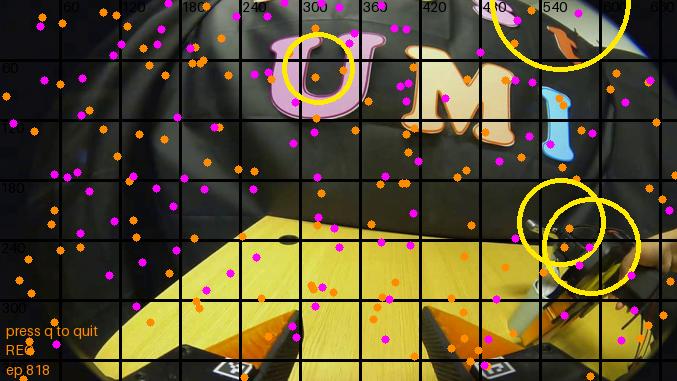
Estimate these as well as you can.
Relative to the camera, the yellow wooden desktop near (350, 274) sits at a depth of 43 cm.
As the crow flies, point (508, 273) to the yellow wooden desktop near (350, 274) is 39 cm.
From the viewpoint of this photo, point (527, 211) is 56 cm away.
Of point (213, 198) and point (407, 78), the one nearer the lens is point (407, 78).
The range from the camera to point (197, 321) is 24 cm.
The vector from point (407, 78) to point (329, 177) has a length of 37 cm.
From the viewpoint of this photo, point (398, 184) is 61 cm away.
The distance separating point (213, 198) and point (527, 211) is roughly 102 cm.
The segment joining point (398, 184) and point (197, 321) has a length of 57 cm.
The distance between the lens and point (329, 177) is 62 cm.
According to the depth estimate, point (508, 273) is 41 cm from the camera.
